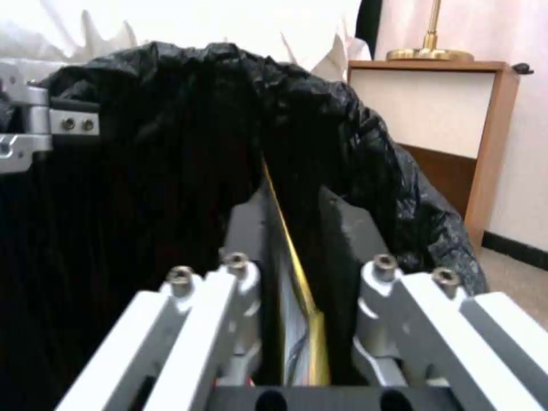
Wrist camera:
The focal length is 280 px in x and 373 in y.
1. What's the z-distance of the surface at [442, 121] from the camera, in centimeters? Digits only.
69.3
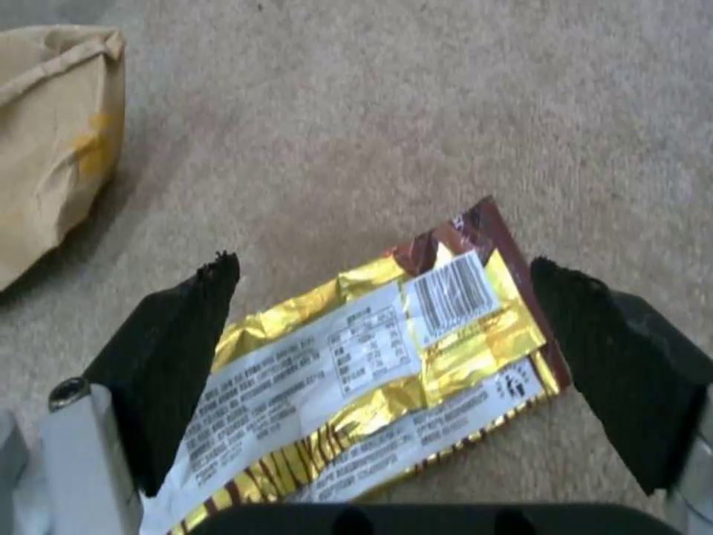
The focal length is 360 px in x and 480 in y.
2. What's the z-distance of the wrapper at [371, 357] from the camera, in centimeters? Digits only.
15.9
